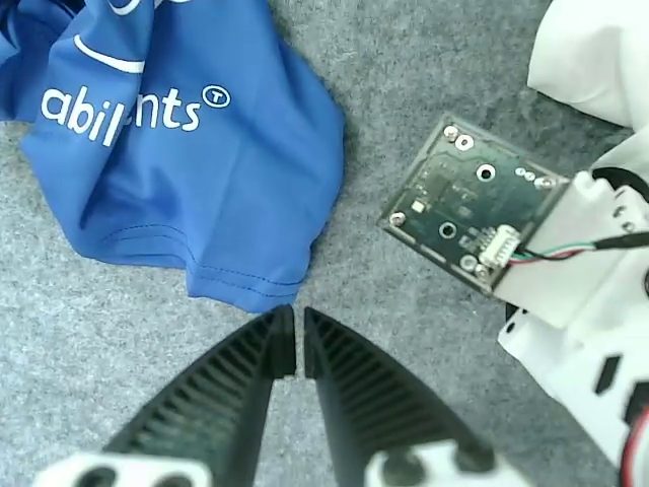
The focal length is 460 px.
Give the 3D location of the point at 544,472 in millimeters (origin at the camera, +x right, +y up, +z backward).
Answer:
(125, -128, -260)

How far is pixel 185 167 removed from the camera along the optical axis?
0.641ft

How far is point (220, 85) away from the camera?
0.661 ft

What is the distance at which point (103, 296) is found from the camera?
25.1 centimetres

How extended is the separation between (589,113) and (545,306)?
0.390 feet

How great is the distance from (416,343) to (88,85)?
19.7 cm

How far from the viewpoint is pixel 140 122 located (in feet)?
0.647

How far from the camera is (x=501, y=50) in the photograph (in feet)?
0.711

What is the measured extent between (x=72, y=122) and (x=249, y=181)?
3.06 inches

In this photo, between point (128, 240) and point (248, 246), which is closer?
point (248, 246)

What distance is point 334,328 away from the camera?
120 millimetres

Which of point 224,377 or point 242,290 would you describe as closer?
point 224,377

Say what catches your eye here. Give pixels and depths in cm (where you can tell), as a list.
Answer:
- white shirt (598, 50): 18.4 cm
- bare circuit board (464, 208)
- crumpled blue shirt (194, 152): 19.6 cm

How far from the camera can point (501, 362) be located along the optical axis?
247 mm

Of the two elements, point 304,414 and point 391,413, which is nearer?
point 391,413

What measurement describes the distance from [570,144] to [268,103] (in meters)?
0.147

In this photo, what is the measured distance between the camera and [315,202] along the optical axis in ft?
0.662

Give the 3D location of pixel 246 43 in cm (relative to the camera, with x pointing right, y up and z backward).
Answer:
(-3.3, 8.8, -20.0)
